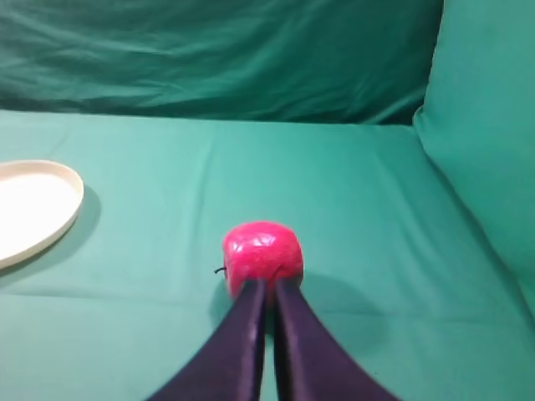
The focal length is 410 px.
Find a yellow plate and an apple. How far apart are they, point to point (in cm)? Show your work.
Yellow plate: pixel (33, 210), depth ≈ 48.9 cm
Apple: pixel (261, 258), depth ≈ 34.2 cm
Gap across the image ≈ 27.1 cm
Depth gap = 48.9 - 34.2 = 14.7 cm
Distance = √(gap across the image² + depth gap²) = √(27.1² + 14.7²) = 30.8 cm
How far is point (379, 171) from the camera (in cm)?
55.6
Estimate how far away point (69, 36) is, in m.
0.642
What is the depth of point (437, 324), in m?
0.374
